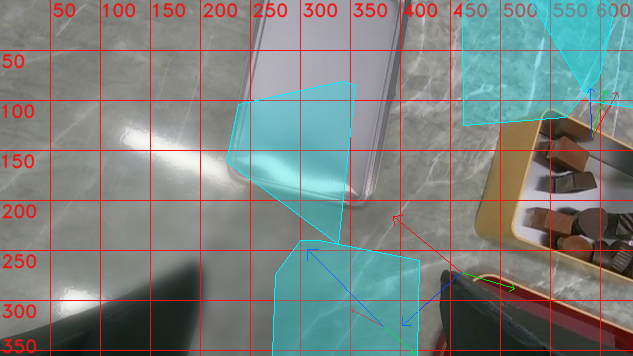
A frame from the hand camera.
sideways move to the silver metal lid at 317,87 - left by 1.3 cm
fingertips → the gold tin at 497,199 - 26.2 cm
